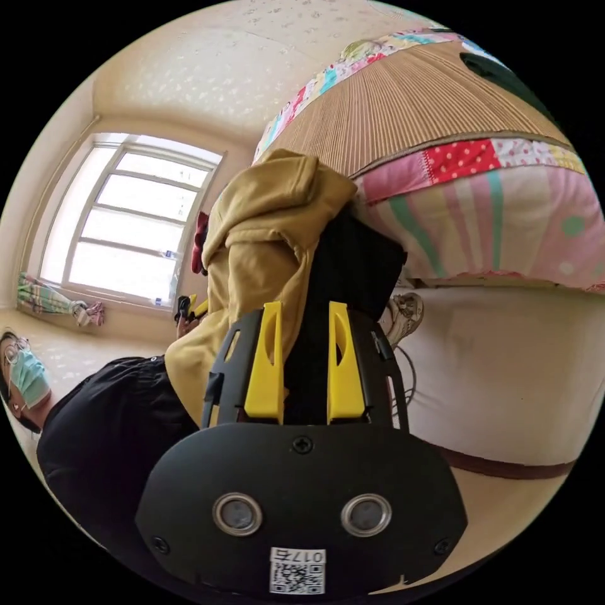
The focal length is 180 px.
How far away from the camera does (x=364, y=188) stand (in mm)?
270

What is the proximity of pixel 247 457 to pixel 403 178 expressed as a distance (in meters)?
0.350

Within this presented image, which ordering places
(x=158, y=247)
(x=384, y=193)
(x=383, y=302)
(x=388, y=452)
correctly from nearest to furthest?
(x=388, y=452) < (x=384, y=193) < (x=383, y=302) < (x=158, y=247)

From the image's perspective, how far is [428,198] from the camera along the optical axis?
0.198m

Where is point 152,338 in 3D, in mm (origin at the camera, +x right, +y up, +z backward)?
(-1460, -293, -1332)

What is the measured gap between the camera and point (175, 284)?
1507 mm

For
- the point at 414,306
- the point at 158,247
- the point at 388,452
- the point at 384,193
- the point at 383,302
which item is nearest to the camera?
the point at 388,452

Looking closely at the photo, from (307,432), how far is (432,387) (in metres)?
0.846

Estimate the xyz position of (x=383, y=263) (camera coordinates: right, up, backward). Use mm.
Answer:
(166, 94, -335)

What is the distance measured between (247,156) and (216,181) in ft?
1.760

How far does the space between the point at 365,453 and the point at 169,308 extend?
1.959 m

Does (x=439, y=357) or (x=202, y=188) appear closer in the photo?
(x=439, y=357)

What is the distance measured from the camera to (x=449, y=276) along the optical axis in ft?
1.296

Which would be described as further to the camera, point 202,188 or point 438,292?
point 202,188

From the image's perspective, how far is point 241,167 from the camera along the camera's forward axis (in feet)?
5.236

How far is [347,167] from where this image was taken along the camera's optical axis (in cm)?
29.4

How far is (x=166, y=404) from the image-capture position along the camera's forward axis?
0.689 feet

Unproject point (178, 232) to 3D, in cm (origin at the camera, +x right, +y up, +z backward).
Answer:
(-137.4, 83.6, -156.1)

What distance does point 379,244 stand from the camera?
1.081ft

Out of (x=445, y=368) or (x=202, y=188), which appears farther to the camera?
(x=202, y=188)

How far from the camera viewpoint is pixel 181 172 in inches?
57.15

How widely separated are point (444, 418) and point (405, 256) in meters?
0.702

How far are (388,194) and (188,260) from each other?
1.828 m
